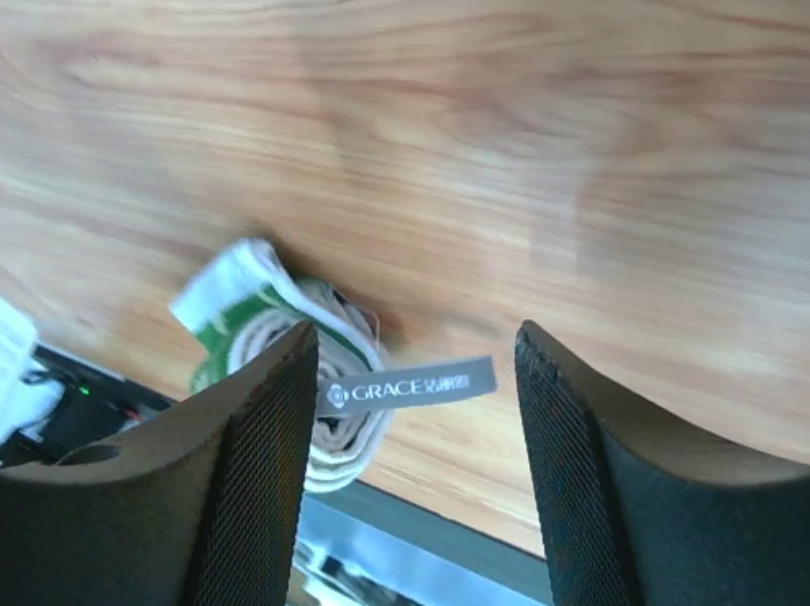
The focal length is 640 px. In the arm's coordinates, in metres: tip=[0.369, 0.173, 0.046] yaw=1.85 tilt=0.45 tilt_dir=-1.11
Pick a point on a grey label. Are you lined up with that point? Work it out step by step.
Grey label: at (441, 382)
Where the gripper would land: (468, 240)
Offset right in the image ≈ 0.004 m
Offset up in the image ≈ -0.037 m
Image right, in the arm's axes = (cos(yaw), sin(yaw)) = (cos(1.85), sin(1.85)) = (-0.276, 0.961)
Image up, in the arm's axes = (-sin(yaw), cos(yaw)) = (-0.961, -0.276)
Move = offset right · image right + offset up · image up = 0.004 · (-0.276, 0.961) + (-0.037) · (-0.961, -0.276) = (0.034, 0.014) m
Goal = tip + move = (0.369, 0.173) + (0.034, 0.014) = (0.403, 0.187) m
Length of the move = √(0.034² + 0.014²) = 0.037 m
Lined up (within 0.02 m)? 0.037 ≥ 0.02, so no
